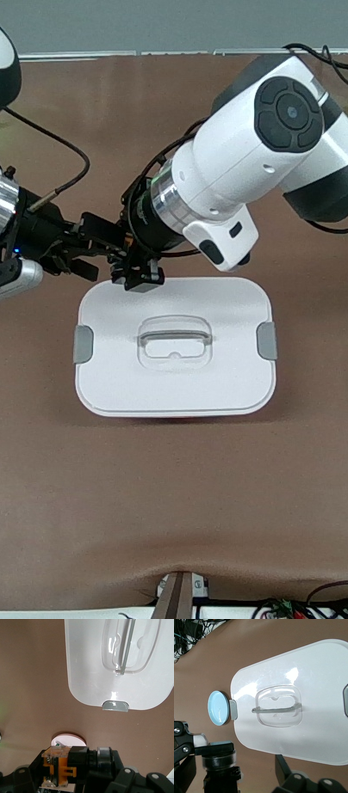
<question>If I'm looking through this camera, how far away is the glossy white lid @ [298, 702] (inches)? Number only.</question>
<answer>11.7</answer>
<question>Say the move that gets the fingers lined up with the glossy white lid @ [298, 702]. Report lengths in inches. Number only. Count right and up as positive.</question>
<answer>[5.0, 2.1]</answer>
